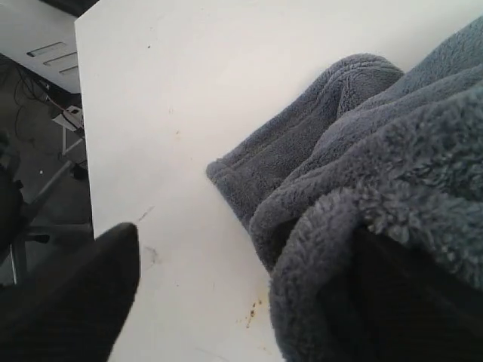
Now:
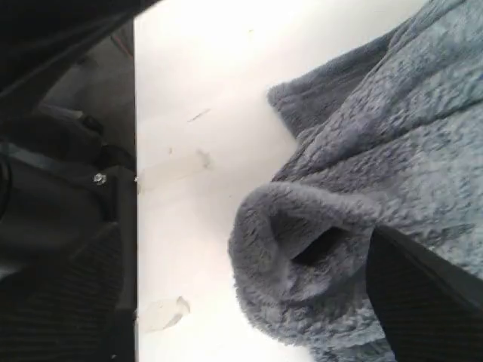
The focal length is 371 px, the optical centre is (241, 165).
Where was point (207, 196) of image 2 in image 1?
[157, 290]
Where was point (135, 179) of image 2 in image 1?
hidden
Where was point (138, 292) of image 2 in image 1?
out of view
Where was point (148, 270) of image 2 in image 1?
out of view
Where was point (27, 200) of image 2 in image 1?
out of view
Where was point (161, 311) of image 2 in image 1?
out of view
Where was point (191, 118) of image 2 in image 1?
[138, 218]
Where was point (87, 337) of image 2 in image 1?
on the gripper
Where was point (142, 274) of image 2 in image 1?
out of view
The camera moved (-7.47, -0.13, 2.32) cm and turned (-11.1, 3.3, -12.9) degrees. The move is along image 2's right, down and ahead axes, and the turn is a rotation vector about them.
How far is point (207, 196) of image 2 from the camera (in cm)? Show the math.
In image 1: (157, 290)
Lens distortion: small
Corrected for the turn = (157, 290) rotated by (11.1, -3.3, 12.9) degrees = (121, 193)
Shift in x = 121 - 207 = -86 px
Pixels from centre = 121 - 241 = -120 px
Depth = (focal length * move right - pixels from centre * move ahead) / shift = (371 * (-7.47) - (-120) * 2.32) / (-86) = (-2771.37 - (-278.4)) / (-86) = -2492.97 / (-86) = 29.0 cm
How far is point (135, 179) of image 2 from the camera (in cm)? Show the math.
In image 1: hidden, so can't triangulate
Depth: about 32.2 cm
